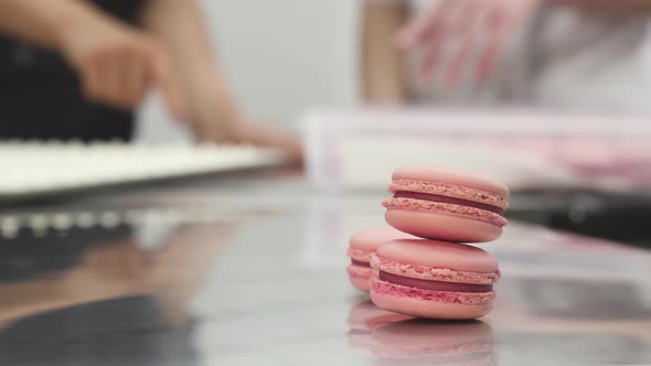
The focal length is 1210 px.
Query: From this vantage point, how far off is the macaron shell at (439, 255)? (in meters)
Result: 0.440 meters
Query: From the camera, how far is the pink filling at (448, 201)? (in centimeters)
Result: 44.5 centimeters
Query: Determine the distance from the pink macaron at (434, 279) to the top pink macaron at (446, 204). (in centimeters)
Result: 2.8 centimeters
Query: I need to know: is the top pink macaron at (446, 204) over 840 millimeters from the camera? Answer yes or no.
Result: No
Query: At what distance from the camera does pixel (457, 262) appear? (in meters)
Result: 0.439 meters
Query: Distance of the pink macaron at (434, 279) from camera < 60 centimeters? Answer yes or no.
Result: Yes
